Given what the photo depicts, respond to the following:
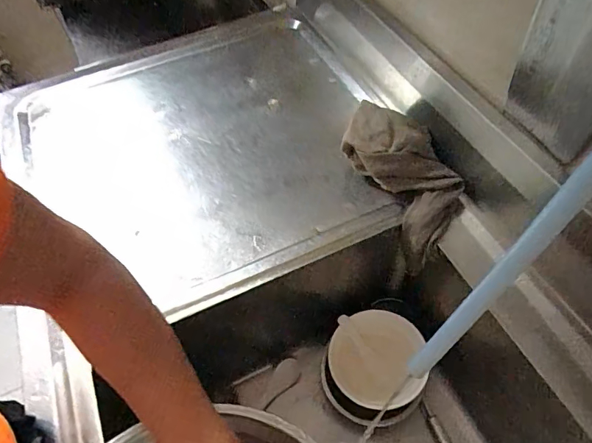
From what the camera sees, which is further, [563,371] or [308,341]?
[308,341]

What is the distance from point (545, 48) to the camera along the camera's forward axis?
18.10 inches

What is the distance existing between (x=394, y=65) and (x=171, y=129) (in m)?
0.393

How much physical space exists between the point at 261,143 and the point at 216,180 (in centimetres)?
9.7

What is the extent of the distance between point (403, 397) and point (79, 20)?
1230mm

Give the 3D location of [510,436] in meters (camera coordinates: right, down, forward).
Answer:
(0.331, 0.331, 0.664)

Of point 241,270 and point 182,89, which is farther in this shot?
point 182,89

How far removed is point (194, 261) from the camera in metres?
0.598

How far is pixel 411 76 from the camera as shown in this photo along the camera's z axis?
2.139ft

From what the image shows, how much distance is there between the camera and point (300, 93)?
0.894m

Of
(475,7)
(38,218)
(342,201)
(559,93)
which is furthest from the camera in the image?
(475,7)

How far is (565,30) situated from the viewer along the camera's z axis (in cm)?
42.8

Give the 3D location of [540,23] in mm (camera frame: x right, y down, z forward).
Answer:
(251, -204, 447)

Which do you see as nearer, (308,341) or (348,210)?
(348,210)

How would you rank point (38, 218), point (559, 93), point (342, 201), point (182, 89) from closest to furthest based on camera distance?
point (38, 218)
point (559, 93)
point (342, 201)
point (182, 89)

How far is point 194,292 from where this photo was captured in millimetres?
580

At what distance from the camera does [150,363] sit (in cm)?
36.9

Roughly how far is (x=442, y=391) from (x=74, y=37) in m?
1.222

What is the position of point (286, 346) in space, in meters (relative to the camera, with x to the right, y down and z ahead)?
(-0.017, 0.216, 0.761)

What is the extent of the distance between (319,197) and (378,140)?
119 mm

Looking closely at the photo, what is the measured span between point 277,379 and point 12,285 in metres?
0.500

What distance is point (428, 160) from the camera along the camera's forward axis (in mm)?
607

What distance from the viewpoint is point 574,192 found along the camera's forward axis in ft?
0.984
